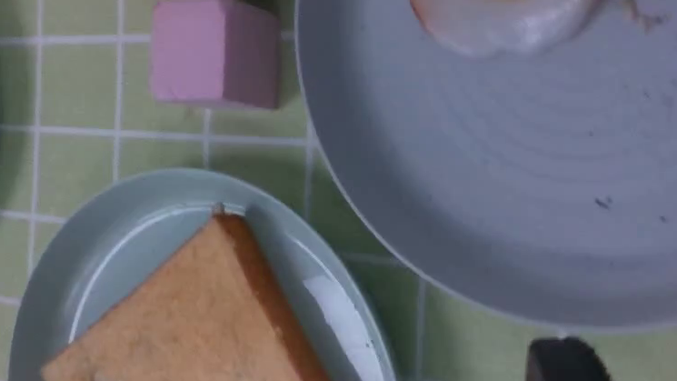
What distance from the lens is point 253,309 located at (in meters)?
0.297

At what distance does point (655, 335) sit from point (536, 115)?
3.04 inches

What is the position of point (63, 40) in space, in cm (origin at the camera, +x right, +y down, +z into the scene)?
(-12.5, -6.8, 37.6)

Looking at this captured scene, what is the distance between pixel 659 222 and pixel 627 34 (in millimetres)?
59

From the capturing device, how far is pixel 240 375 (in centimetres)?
29.8

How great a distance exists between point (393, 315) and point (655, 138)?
0.347 feet

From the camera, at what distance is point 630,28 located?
0.256 meters

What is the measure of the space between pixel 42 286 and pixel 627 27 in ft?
0.835

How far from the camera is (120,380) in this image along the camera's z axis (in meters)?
0.326

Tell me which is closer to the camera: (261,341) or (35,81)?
(261,341)

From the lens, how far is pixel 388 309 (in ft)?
0.964

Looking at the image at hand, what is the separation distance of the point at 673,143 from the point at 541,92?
0.044m

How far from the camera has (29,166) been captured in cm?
38.4

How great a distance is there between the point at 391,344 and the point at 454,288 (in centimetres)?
4.7

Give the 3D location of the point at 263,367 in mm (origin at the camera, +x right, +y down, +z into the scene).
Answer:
(-27, 63, 293)

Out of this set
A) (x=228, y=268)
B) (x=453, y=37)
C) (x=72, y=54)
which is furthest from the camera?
(x=72, y=54)

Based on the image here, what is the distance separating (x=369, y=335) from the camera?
11.32 inches

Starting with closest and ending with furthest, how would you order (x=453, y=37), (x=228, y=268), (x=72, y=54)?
(x=453, y=37)
(x=228, y=268)
(x=72, y=54)

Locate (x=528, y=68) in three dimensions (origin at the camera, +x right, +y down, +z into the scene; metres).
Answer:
(0.062, -0.040, 0.271)

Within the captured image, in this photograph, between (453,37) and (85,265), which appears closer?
(453,37)

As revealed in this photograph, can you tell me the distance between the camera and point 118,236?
350 mm

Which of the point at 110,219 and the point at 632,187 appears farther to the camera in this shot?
the point at 110,219

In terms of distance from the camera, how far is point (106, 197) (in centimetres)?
33.5
